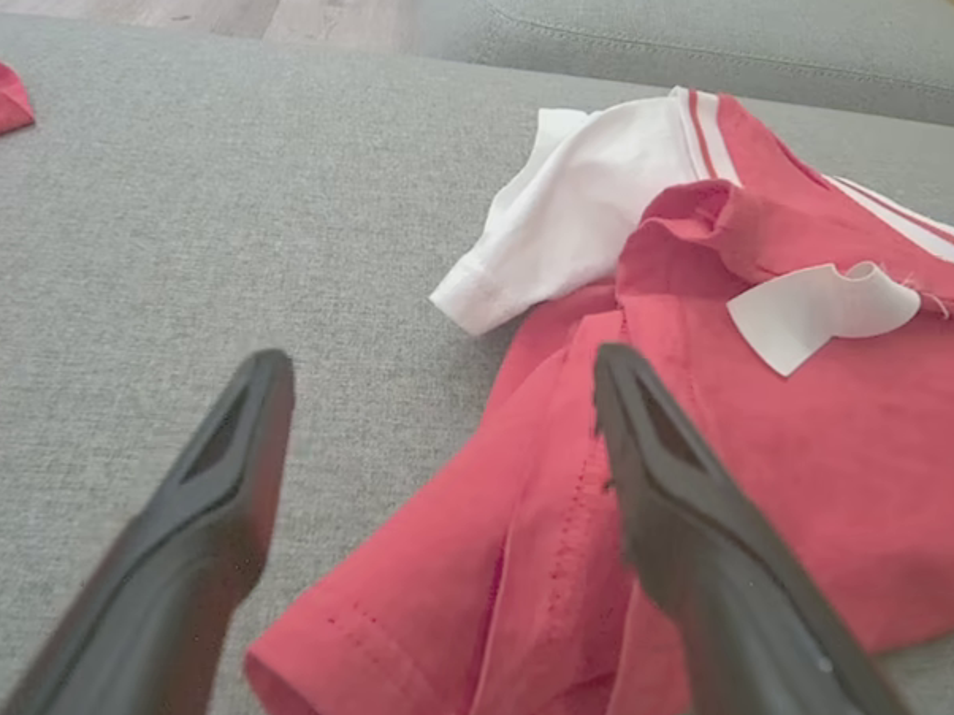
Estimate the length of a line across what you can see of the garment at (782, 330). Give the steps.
Physical size: about 17.3 cm
Endpoints: (682, 91), (913, 642)
Apparent size = sqrt((913 - 682)^2 + (642 - 91)^2) = 597 px
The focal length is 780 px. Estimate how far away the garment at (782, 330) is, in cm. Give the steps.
Distance from the camera = focal length * physical size / apparent size = 780 * 17.3 / 597 = 22.6 cm
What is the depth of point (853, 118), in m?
0.44
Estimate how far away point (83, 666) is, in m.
0.06
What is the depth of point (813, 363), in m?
0.21
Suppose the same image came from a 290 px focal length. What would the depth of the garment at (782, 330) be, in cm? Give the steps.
Distance from the camera = focal length * physical size / apparent size = 290 * 17.3 / 597 = 8.4 cm
